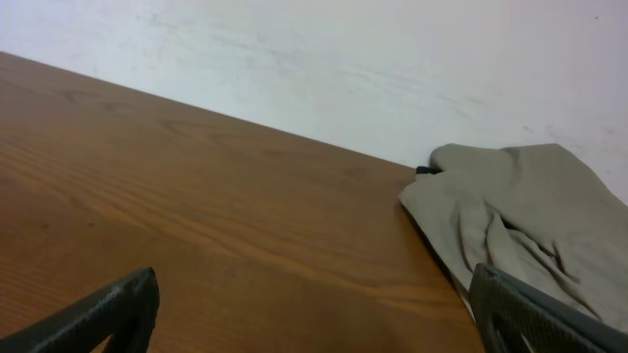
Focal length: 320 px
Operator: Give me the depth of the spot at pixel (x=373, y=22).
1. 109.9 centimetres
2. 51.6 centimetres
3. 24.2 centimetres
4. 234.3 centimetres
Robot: 2
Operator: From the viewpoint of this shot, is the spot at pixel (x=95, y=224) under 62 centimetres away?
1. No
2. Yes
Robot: 2
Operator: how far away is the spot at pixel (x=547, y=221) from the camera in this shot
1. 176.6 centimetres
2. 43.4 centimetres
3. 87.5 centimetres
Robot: 2
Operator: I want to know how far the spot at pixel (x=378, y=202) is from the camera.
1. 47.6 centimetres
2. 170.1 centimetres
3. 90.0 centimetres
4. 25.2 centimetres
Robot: 1
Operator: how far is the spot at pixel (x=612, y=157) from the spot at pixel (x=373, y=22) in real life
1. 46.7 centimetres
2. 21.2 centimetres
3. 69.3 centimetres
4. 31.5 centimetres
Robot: 1
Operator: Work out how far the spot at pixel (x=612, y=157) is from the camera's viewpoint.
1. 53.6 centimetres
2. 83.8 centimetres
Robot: 1
